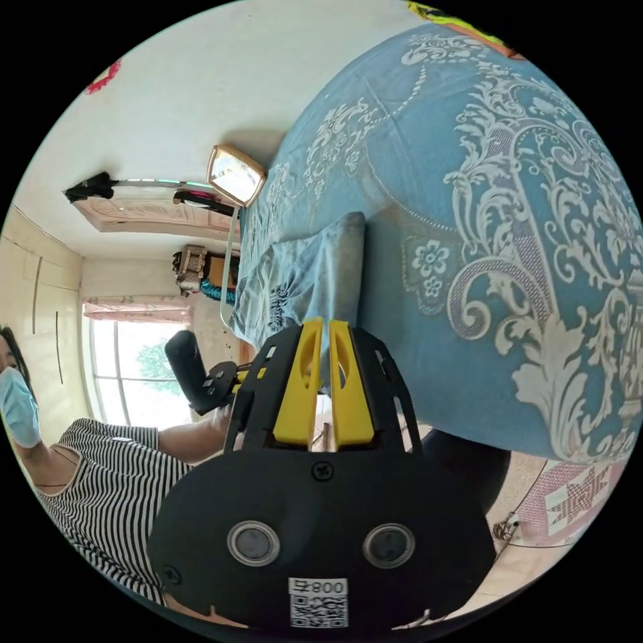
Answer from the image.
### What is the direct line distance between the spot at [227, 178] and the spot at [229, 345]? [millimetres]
About 3212 mm.

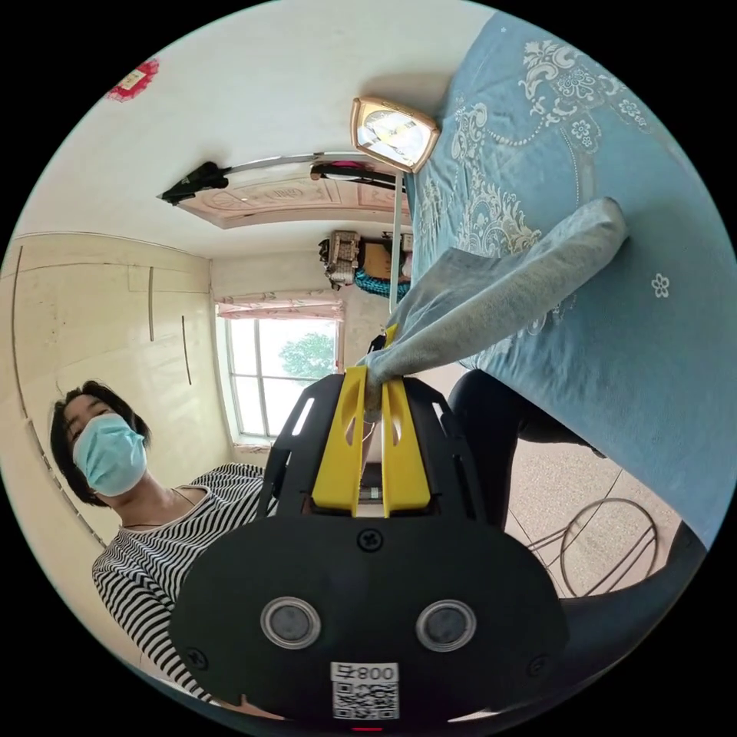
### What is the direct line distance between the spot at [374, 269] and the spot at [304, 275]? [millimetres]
About 1420 mm.

